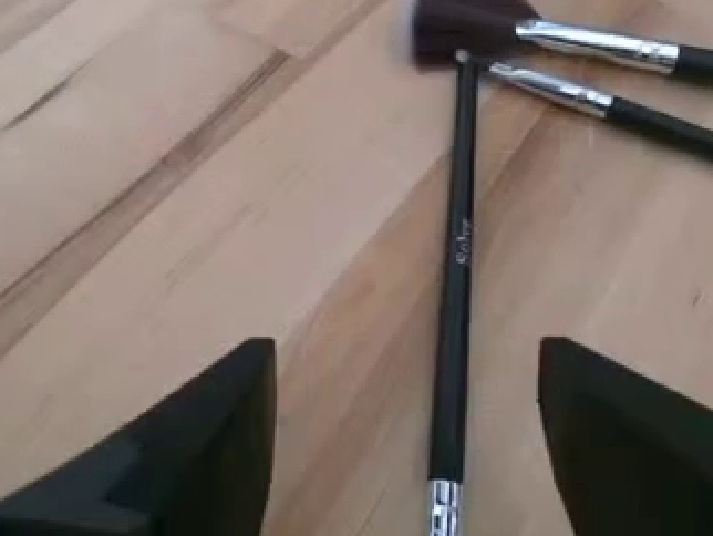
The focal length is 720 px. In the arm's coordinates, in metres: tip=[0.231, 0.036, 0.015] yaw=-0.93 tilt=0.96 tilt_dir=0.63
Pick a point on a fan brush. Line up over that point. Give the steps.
Fan brush: at (457, 222)
Spot straight below the gripper: (398, 446)
Offset right in the image ≈ 0.015 m
Offset up in the image ≈ 0.049 m
Image right, in the arm's axes = (cos(yaw), sin(yaw)) = (cos(-0.93), sin(-0.93)) = (0.598, -0.802)
Image up, in the arm's axes = (-sin(yaw), cos(yaw)) = (0.802, 0.598)
Move = offset right × image right + offset up × image up = 0.015 × (0.598, -0.802) + 0.049 × (0.802, 0.598) = (0.048, 0.017) m
Target = tip + move = (0.231, 0.036) + (0.048, 0.017) = (0.279, 0.053) m
Length of the move = √(0.048² + 0.017²) = 0.051 m
Already lined up (within 0.02 m)? 0.051 ≥ 0.02, so no
